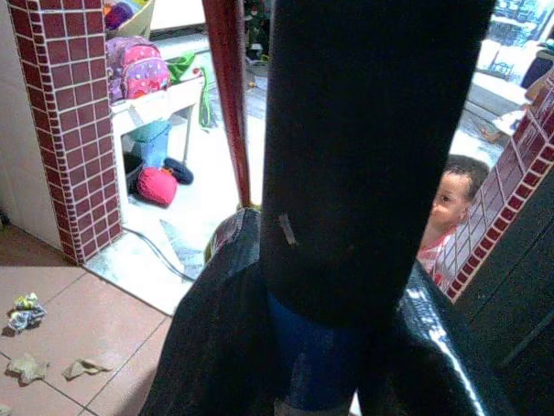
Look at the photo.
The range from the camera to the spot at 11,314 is 860 mm.
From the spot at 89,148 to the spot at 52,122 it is 118 mm.
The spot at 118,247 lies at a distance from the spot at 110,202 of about 147 mm.
